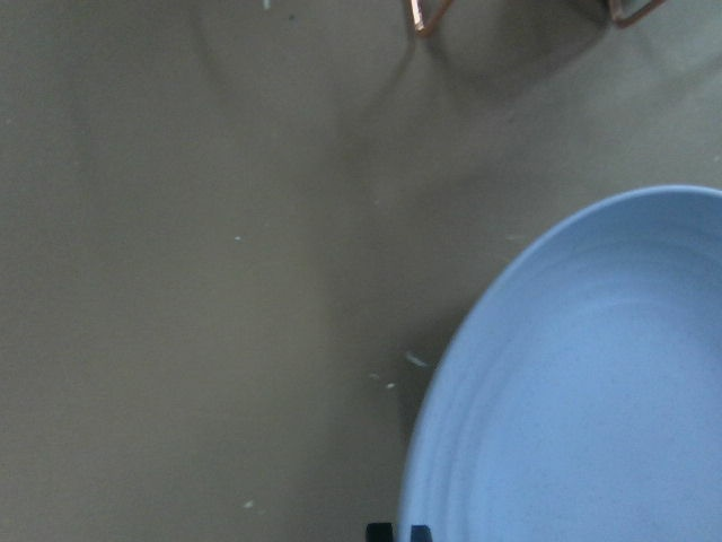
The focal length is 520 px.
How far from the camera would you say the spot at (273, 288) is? 0.185 m
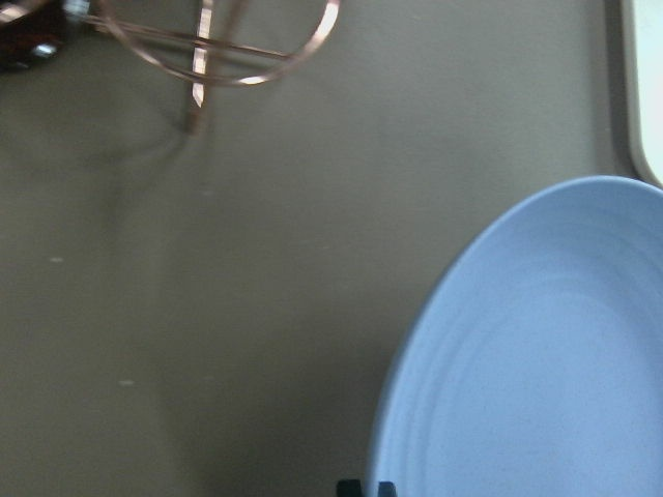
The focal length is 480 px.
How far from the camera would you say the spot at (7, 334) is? 0.181 m
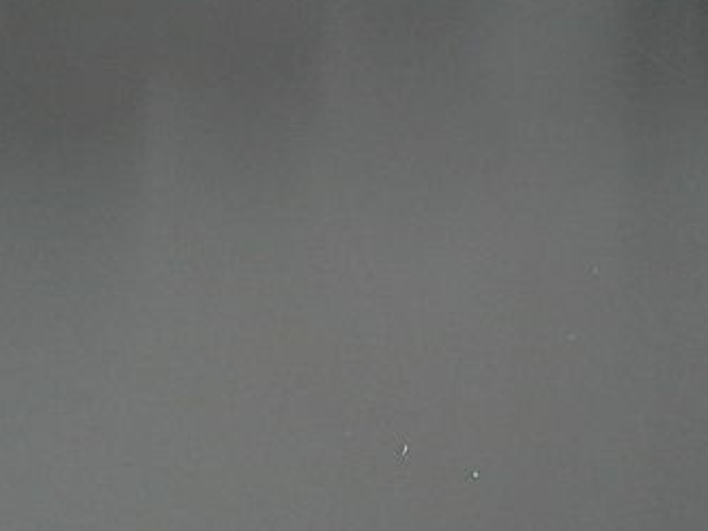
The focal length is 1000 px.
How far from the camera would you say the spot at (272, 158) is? 0.364 m
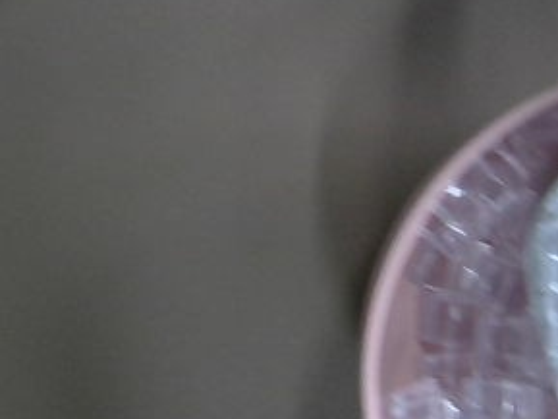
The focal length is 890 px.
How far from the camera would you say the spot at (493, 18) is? 0.388 m
